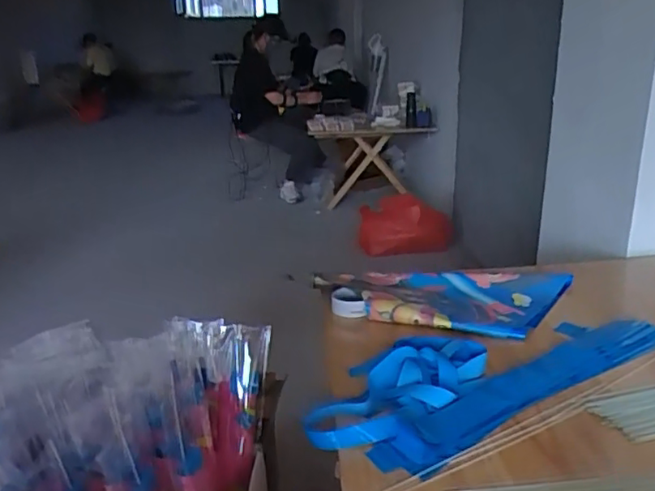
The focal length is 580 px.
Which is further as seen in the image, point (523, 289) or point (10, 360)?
point (523, 289)

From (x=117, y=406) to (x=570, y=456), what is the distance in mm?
529

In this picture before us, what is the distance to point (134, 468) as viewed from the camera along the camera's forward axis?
1.922ft

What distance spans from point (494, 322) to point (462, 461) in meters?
0.376

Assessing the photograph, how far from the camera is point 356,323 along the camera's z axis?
3.519 feet

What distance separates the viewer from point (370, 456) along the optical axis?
699mm

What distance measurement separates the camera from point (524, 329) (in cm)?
98.2

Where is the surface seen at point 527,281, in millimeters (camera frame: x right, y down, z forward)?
(402, 73, 1160)

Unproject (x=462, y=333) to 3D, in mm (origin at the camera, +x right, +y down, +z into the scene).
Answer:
(226, 147, 968)

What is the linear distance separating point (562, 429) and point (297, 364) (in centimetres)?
140.6

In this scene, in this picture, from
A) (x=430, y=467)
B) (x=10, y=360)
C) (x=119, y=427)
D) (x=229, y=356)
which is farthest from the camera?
(x=229, y=356)

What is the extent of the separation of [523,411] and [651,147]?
1001 millimetres

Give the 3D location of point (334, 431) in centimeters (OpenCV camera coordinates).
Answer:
(0.9, 23.2, 72.6)

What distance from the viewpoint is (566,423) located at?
2.443ft

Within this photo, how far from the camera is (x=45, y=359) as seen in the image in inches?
31.18

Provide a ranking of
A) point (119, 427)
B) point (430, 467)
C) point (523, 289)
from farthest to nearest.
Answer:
point (523, 289) → point (430, 467) → point (119, 427)

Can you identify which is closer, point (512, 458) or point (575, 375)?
point (512, 458)

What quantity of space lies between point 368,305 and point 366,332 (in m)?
0.052

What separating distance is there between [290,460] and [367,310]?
1.707ft

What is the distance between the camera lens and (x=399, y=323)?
1.026 meters

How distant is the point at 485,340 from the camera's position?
0.958 metres

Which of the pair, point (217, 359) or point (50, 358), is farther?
point (217, 359)

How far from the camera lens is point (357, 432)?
2.373 ft
